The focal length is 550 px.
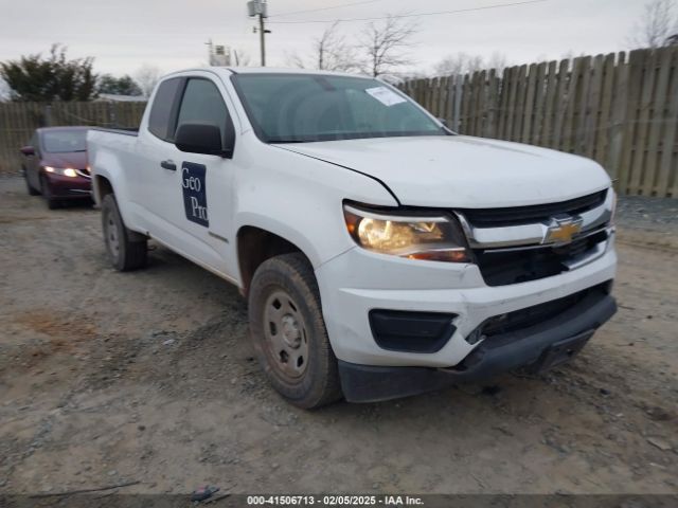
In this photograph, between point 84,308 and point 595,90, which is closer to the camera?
point 84,308

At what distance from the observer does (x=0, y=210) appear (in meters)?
10.2

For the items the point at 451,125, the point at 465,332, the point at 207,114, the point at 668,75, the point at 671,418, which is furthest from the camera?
the point at 451,125

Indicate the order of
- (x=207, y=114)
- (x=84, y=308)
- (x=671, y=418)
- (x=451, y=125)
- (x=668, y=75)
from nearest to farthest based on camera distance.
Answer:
(x=671, y=418), (x=207, y=114), (x=84, y=308), (x=668, y=75), (x=451, y=125)

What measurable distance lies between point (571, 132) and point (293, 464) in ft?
25.5

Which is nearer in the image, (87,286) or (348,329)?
(348,329)

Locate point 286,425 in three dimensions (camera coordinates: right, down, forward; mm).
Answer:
(-282, 925, 2949)

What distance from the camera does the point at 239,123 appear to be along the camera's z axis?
341 cm

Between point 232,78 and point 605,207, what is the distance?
8.19 ft

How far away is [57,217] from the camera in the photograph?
9.30 metres

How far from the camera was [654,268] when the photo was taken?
17.9 feet

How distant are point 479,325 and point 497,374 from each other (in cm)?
28

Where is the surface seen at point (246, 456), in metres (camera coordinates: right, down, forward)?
(-0.46, 1.00, 2.70)

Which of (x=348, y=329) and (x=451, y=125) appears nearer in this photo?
(x=348, y=329)

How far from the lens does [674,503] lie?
234 centimetres

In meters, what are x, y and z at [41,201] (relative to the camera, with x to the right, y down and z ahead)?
(-6.09, -1.07, 11.24)

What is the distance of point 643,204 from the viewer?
304 inches

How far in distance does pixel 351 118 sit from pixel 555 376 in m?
2.14

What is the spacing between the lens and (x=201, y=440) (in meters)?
2.83

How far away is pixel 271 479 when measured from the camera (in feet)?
8.30

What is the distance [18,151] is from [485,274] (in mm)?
18216

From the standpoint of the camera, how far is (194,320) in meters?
4.46

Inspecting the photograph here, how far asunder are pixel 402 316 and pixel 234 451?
3.69ft
